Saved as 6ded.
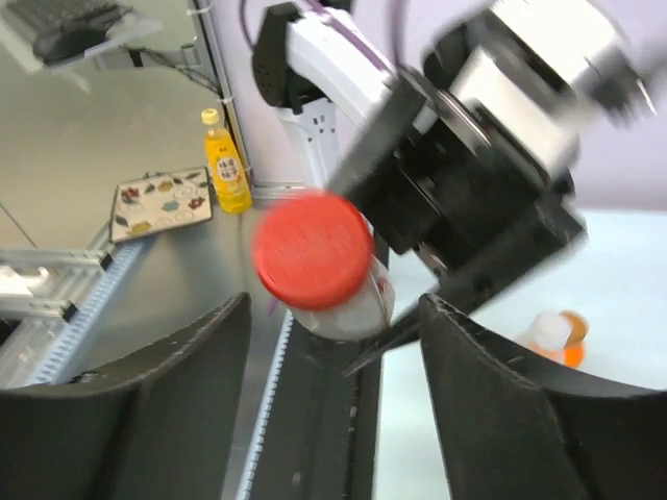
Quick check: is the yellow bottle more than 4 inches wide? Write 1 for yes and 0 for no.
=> 0
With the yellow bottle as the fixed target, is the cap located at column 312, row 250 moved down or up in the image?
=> up
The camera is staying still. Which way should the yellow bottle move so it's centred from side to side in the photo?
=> right
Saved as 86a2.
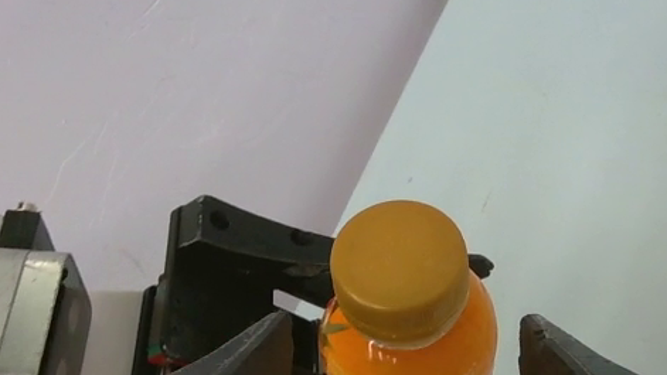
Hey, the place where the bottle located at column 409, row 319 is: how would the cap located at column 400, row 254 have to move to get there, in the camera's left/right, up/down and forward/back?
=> 0.1 inches right, 0.7 inches down, 0.2 inches back
